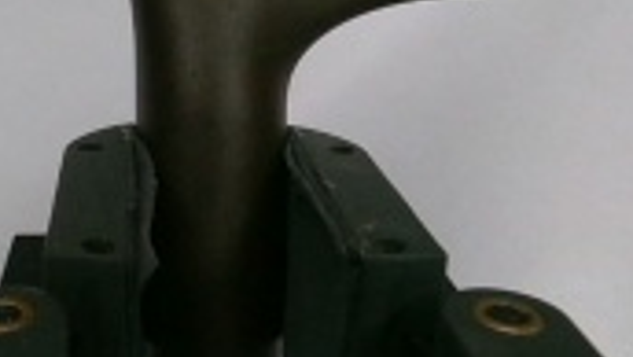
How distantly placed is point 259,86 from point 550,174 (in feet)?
0.455

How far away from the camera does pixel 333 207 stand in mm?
88

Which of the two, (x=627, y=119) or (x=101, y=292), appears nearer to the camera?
(x=101, y=292)

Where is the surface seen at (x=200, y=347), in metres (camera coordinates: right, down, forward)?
(-0.014, 0.020, 0.094)

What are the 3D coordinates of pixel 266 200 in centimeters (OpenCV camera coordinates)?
(-0.6, 0.3, 9.9)

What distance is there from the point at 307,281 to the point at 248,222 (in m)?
0.012

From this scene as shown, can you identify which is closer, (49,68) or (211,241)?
(211,241)

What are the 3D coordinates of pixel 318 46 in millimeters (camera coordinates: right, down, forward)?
(0, -36, 225)

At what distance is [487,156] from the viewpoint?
21.9 centimetres

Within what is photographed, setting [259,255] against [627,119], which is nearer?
[259,255]

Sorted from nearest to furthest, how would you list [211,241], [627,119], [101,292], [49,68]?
[101,292], [211,241], [49,68], [627,119]

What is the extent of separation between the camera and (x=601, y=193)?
0.221 meters

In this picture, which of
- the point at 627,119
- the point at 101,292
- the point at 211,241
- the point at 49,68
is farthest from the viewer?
the point at 627,119

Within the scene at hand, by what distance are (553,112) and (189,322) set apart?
0.528 ft

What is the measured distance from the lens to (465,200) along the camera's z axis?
0.691 ft

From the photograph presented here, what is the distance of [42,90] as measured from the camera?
199 millimetres

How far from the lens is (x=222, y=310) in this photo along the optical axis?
0.095m

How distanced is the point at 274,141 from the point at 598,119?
154mm

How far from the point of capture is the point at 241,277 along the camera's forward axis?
9.6 cm

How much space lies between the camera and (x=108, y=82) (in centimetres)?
20.5

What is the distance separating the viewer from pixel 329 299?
0.083 meters

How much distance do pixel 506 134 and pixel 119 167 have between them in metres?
0.151

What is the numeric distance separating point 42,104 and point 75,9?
0.033 metres
